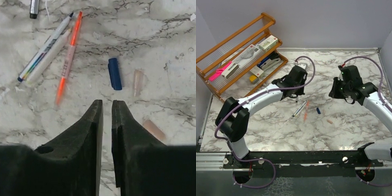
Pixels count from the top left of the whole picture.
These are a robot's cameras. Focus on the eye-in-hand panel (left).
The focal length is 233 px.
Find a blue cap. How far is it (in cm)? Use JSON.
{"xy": [115, 74], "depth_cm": 29.9}
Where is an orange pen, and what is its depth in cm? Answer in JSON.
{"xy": [67, 60], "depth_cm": 31.4}
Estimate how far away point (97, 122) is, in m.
0.12
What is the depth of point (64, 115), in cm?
34.6
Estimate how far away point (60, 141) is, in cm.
8.2
